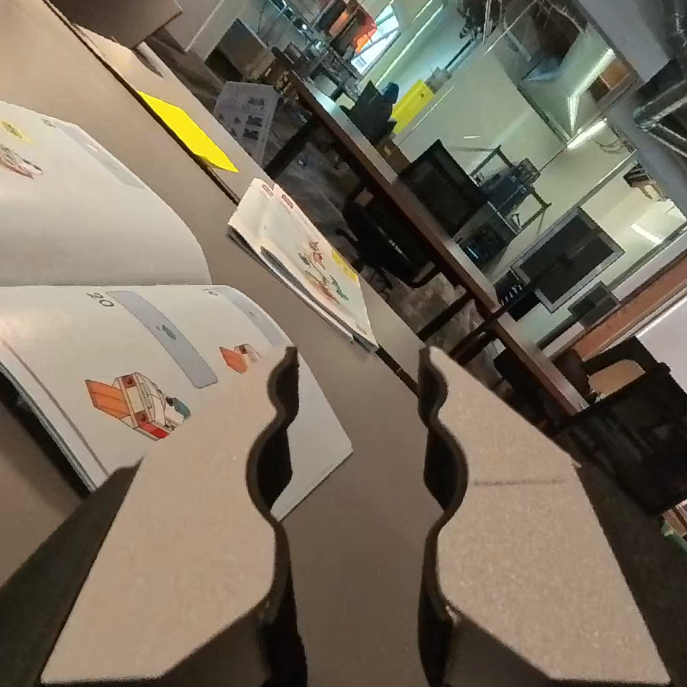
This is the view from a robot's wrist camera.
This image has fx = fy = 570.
Range to the spot at (310, 512)?
a: 24.4 centimeters
b: 80.9 centimeters
c: 44.4 centimeters
d: 147.4 centimeters
-> a: 24.4 centimeters
Compute the depth difference, the spot at (189, 102) minus the spot at (586, 582).
a: 26.5 centimeters
b: 111.8 centimeters
c: 54.4 centimeters
d: 12.9 centimeters
-> c: 54.4 centimeters
What depth would a depth sensor at the camera report for the spot at (557, 555)?
a: 7.5 centimeters
b: 3.4 centimeters
-> a: 7.5 centimeters
